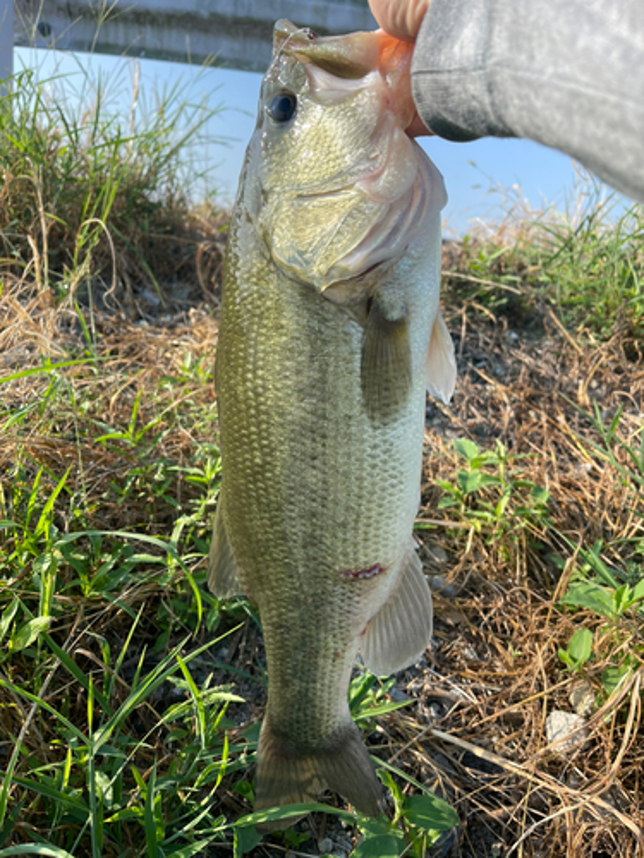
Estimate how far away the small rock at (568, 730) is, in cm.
45.7
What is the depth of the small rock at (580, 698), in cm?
46.5
